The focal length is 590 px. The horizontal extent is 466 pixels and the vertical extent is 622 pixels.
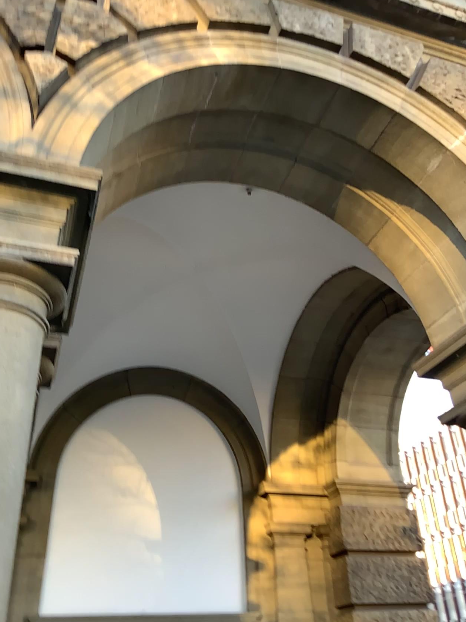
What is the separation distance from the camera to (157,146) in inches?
147

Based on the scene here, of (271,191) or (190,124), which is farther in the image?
(271,191)

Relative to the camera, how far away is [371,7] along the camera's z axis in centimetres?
402

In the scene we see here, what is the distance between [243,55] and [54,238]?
1.75 metres

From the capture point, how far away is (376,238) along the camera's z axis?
437 cm

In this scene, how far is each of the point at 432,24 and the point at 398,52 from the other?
53 centimetres

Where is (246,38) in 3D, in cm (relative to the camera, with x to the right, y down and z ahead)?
(8, -164, 350)

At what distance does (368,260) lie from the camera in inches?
185

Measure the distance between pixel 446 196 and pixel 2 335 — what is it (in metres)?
2.91

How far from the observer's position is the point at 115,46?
304 cm

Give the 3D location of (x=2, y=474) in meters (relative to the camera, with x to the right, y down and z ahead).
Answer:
(-0.75, 0.53, 1.95)

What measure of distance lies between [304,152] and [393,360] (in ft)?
5.30

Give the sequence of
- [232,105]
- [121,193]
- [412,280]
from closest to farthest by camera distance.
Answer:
[232,105]
[121,193]
[412,280]

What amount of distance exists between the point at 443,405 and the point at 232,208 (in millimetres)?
2160

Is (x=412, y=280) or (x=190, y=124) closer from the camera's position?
(x=190, y=124)

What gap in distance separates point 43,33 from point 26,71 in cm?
30

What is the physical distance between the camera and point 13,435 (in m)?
2.00

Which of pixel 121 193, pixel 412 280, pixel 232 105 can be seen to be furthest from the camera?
pixel 412 280

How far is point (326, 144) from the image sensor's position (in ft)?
13.4

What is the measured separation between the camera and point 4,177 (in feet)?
7.73

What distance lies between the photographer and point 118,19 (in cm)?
313

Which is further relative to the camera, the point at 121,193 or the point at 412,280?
the point at 412,280

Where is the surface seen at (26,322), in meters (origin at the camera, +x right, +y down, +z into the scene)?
(-0.76, 0.04, 2.19)
